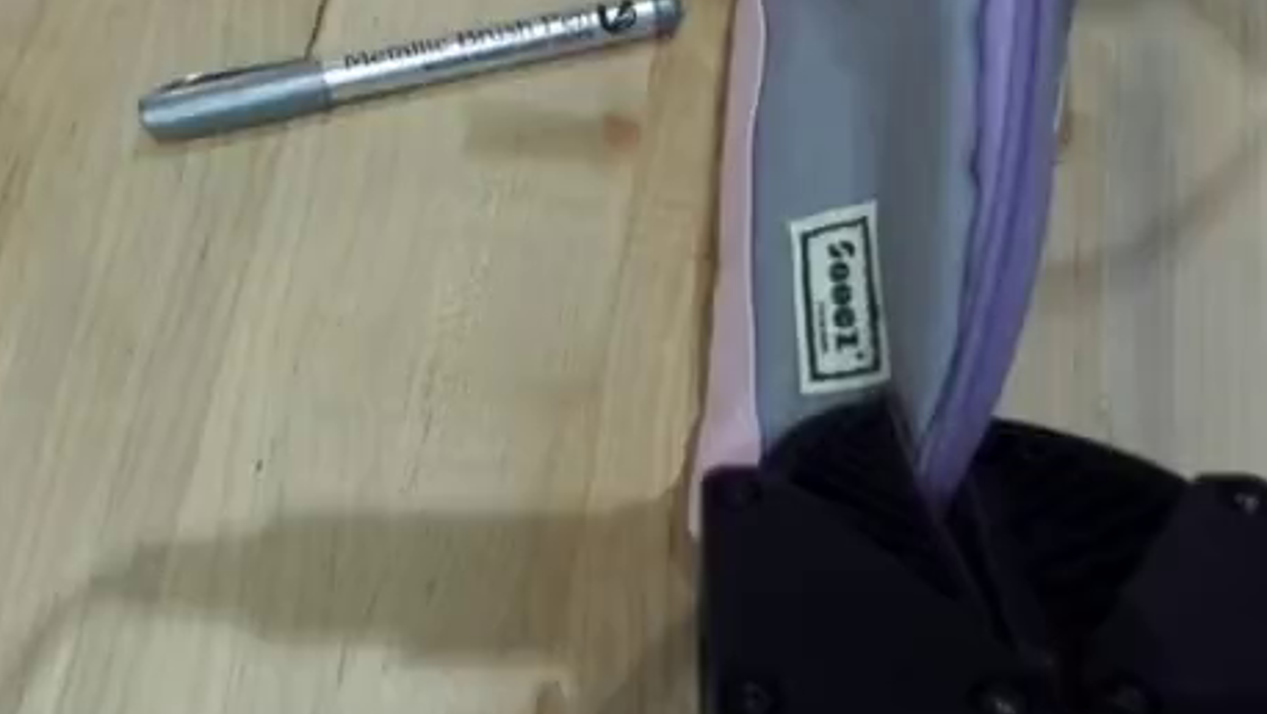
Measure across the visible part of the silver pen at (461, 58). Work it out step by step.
Real size: about 14.4 cm
Endpoints: (138, 117), (682, 18)
Size in pixels = sqrt((682 - 138)^2 + (117 - 18)^2) = 553 px
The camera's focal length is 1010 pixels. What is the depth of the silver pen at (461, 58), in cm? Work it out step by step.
Depth = focal length * real size / size in pixels = 1010 * 14.4 / 553 = 26.3 cm
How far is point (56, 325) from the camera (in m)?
0.242
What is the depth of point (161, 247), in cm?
25.1
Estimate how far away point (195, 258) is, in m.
0.251
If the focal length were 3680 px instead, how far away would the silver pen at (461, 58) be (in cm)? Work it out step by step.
Depth = focal length * real size / size in pixels = 3680 * 14.4 / 553 = 95.8 cm
